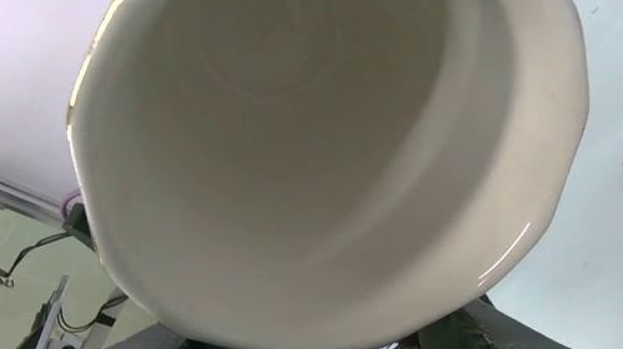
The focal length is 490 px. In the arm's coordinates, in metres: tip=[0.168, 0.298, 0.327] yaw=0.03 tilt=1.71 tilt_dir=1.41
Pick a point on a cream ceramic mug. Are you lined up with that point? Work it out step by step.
Cream ceramic mug: at (327, 112)
Going straight down, the gripper lands: below the image
Offset right in the image ≈ 0.040 m
Offset up in the image ≈ 0.001 m
Image right, in the arm's axes = (cos(yaw), sin(yaw)) = (cos(0.03), sin(0.03)) = (1.000, 0.030)
Image up, in the arm's axes = (-sin(yaw), cos(yaw)) = (-0.030, 1.000)
Move = offset right × image right + offset up × image up = 0.040 × (1.000, 0.030) + 0.001 × (-0.030, 1.000) = (0.040, 0.002) m
Goal = tip + move = (0.168, 0.298) + (0.040, 0.002) = (0.208, 0.300) m
Distance to move = √(0.040² + 0.002²) = 0.040 m
Lined up (within 0.02 m)? 0.040 ≥ 0.02, so no
